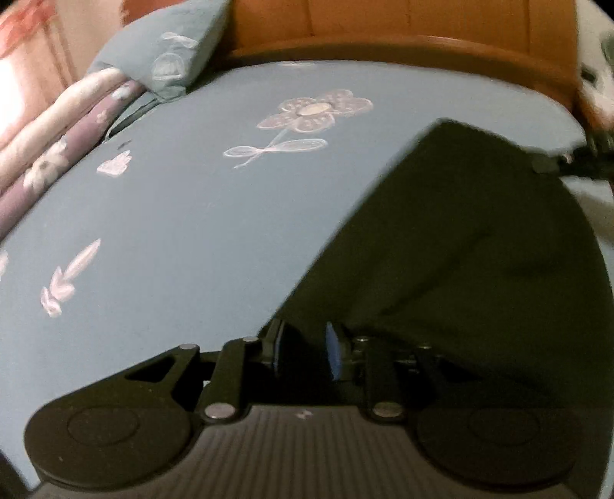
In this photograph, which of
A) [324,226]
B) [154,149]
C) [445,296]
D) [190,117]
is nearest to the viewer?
[445,296]

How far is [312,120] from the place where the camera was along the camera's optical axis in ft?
1.207

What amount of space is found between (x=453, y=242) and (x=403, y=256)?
0.038m

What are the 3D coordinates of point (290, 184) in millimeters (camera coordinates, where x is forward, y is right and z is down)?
(275, -13, -73)

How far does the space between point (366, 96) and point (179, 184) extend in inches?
12.60

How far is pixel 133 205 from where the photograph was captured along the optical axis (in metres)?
0.318

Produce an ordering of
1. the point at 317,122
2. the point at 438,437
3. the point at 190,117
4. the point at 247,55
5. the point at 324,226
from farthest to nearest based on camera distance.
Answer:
the point at 247,55
the point at 190,117
the point at 317,122
the point at 324,226
the point at 438,437

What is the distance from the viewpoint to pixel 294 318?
0.164m

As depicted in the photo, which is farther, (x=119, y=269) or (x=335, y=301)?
(x=119, y=269)

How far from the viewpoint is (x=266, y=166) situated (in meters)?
0.306

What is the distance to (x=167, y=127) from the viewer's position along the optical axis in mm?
499

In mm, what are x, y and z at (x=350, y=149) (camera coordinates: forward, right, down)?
(300, 52, -121)

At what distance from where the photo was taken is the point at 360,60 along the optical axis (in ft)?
1.856

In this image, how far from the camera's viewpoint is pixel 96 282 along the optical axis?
0.240m

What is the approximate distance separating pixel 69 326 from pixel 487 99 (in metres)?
0.666

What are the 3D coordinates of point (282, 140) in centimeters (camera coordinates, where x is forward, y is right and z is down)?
(34.2, -2.7, -15.1)

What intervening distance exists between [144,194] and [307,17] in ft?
2.039

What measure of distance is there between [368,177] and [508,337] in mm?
189

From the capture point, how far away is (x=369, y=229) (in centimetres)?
18.7

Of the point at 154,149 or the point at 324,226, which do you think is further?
the point at 154,149

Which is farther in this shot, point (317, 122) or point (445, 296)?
point (317, 122)

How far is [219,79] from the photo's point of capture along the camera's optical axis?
681 millimetres

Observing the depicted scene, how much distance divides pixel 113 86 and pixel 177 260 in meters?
0.799
